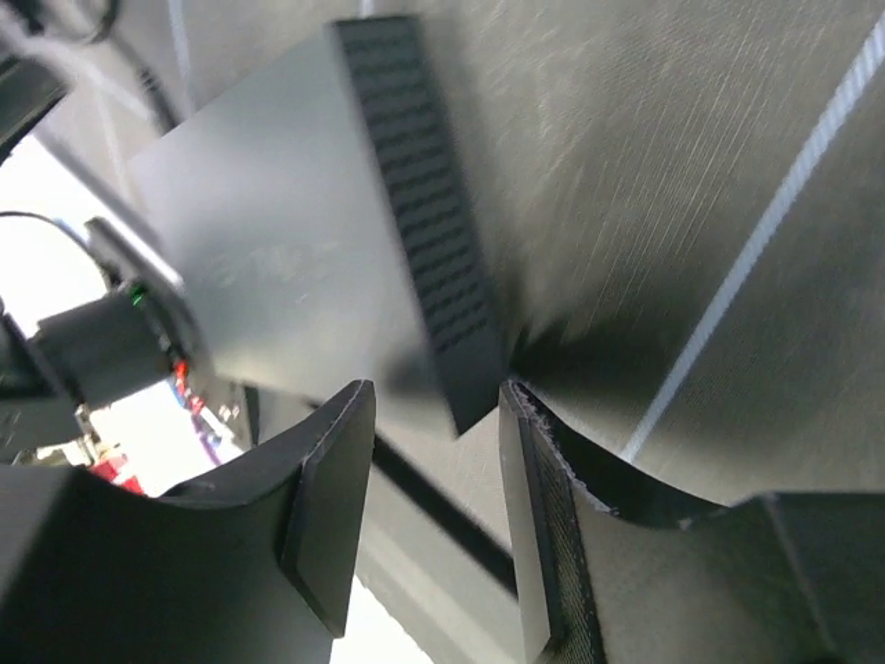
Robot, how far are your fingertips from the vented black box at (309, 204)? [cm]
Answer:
about 6.2 centimetres
